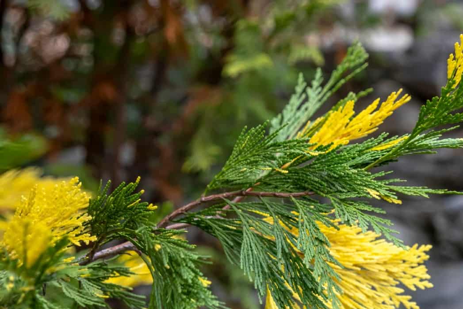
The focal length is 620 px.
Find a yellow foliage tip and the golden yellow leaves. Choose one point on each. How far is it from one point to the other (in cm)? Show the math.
Yellow foliage tip: pixel (357, 124), depth ~ 28.1 cm
Golden yellow leaves: pixel (357, 282), depth ~ 28.8 cm
Difference across the image ~ 7.3 cm
Depth difference = 28.8 - 28.1 = 0.7 cm
Straight-line distance = sqrt(difference across the image**2 + depth difference**2) = sqrt(7.3**2 + 0.7**2) = 7.3 cm
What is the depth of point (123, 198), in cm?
25.9
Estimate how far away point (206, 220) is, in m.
0.280
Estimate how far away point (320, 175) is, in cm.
27.1
